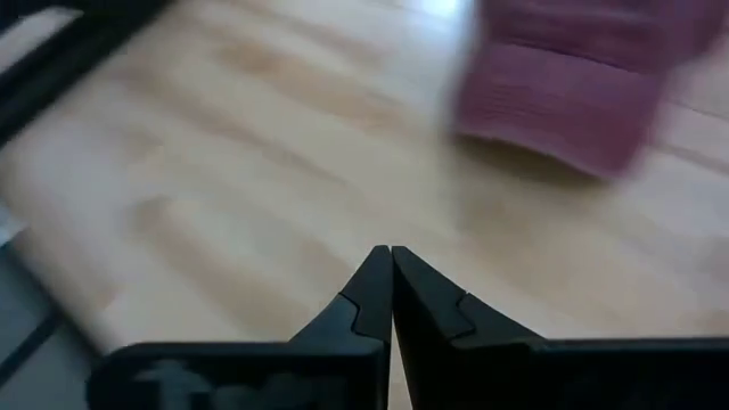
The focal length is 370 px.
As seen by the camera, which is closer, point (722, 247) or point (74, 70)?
point (722, 247)

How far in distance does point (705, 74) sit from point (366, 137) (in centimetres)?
24.4

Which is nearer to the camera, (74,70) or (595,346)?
(595,346)

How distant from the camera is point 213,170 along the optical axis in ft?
0.988

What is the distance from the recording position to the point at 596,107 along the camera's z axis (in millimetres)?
229

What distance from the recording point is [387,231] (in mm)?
249

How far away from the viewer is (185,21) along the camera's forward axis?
40.8 centimetres

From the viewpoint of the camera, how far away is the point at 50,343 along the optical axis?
0.839 feet

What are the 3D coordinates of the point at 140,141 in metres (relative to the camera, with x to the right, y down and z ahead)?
(-0.199, -0.054, 0.332)

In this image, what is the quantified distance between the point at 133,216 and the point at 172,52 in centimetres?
19.1

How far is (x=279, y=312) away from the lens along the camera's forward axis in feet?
0.777

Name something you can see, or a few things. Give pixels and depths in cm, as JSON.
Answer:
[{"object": "maroon cap", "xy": [570, 91], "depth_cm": 23.0}]

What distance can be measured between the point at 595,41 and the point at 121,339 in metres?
0.365

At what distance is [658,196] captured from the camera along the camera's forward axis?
0.744ft

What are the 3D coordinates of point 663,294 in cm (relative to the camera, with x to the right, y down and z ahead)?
(16.7, 5.1, 20.2)

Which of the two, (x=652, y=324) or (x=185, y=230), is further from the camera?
(x=185, y=230)

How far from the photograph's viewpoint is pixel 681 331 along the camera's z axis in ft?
0.632

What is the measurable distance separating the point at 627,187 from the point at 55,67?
1.755ft
